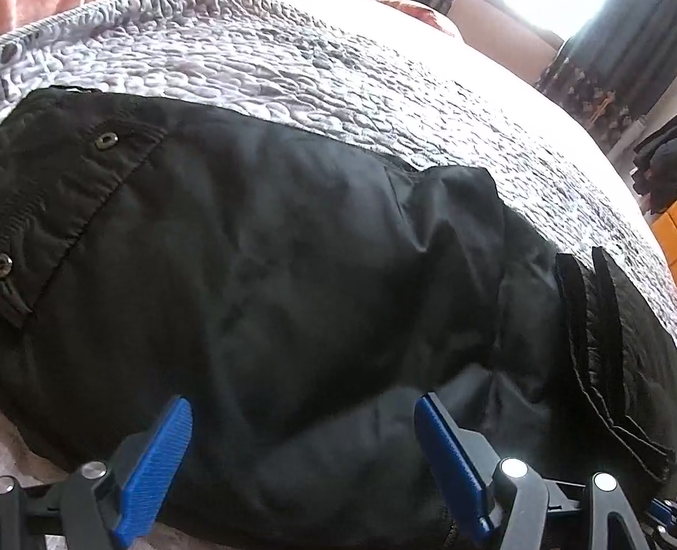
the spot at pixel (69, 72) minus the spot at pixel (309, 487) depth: 111mm
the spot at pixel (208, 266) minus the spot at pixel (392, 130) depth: -191mm
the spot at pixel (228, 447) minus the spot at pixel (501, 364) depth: -77mm
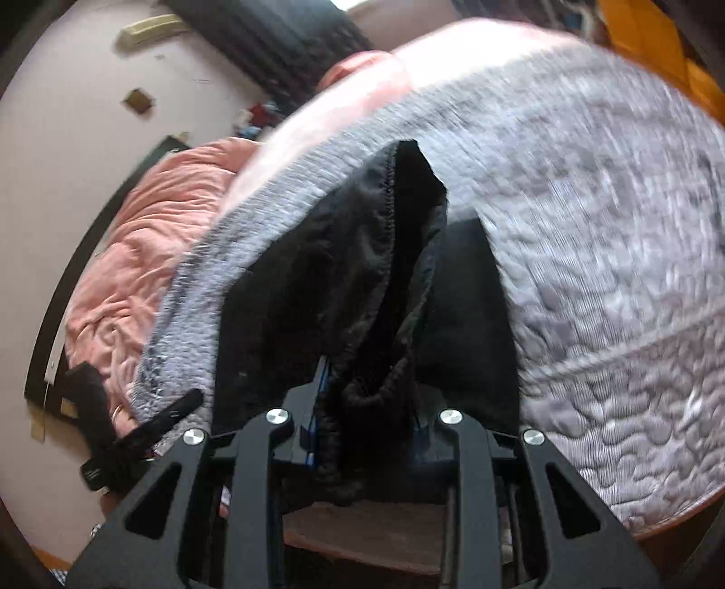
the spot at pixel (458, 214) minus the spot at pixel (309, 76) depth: -2051mm
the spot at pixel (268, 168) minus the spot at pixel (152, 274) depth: 182mm
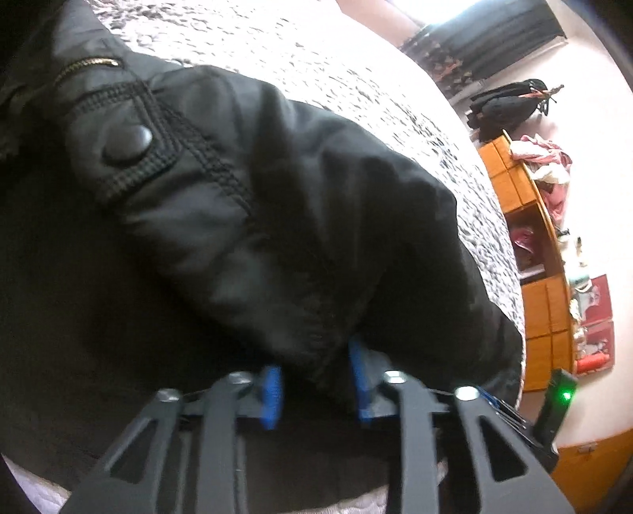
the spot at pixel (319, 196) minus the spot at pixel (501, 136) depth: -1504mm
